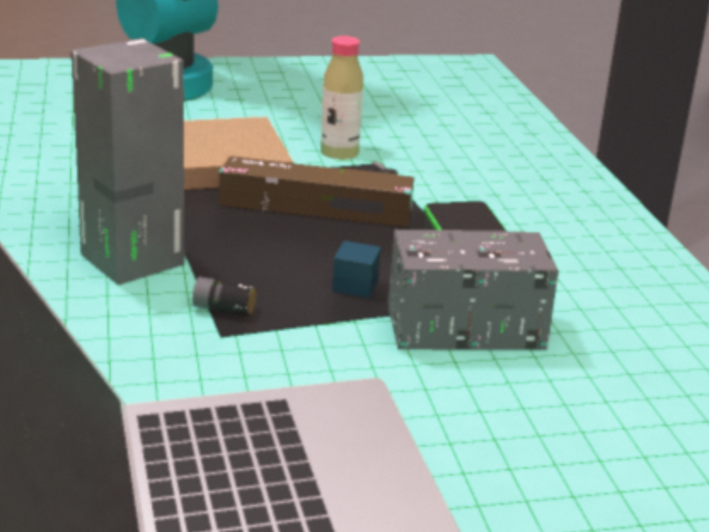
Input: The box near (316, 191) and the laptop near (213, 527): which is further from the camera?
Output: the box
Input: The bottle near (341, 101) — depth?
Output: about 50.2 inches
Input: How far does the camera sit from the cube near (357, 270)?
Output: about 40.2 inches
